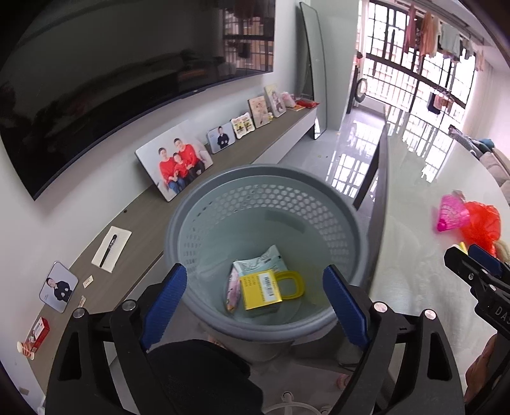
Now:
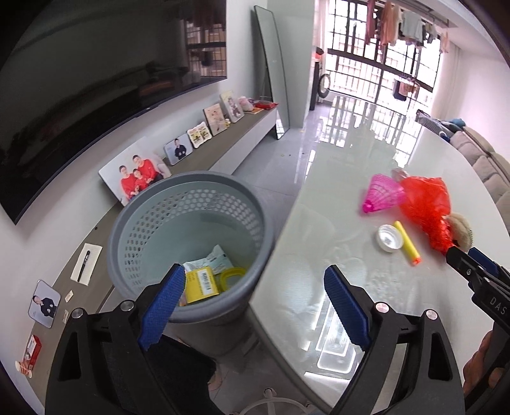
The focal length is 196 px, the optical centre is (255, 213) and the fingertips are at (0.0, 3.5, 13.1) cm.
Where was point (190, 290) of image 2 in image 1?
[249, 295]
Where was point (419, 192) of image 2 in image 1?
[479, 216]
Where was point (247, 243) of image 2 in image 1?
[313, 248]
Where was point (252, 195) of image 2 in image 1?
[339, 199]
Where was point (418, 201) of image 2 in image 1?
[477, 225]
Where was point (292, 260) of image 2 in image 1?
[393, 273]
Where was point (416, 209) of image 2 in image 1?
[475, 232]
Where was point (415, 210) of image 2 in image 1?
[473, 233]
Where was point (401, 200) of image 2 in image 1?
[466, 223]
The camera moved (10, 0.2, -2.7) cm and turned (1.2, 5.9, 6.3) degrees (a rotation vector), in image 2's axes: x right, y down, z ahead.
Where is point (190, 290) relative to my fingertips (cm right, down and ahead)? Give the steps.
In image 1: (249, 295)
Lens distortion: too large to triangulate
Depth by eye ≈ 33.8 cm
Right of the camera ≈ -12.3 cm
Down from the camera ≈ 14.6 cm
Offset = (right, down, depth) − fingertips = (-12.3, 14.6, 33.8) − (0.0, 3.5, 13.1) = (-12.3, 11.1, 20.7) cm
Would the fingertips close on that exact spot? no
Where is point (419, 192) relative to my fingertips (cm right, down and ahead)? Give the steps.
In image 1: (479, 216)
Lens distortion: too large to triangulate
Depth by eye ≈ 21.0 cm
Right of the camera ≈ 24.2 cm
Down from the camera ≈ -3.1 cm
Offset = (right, down, depth) − fingertips = (24.2, -3.1, 21.0) − (0.0, 3.5, 13.1) = (24.2, -6.6, 7.9) cm
Would the fingertips close on that exact spot? no
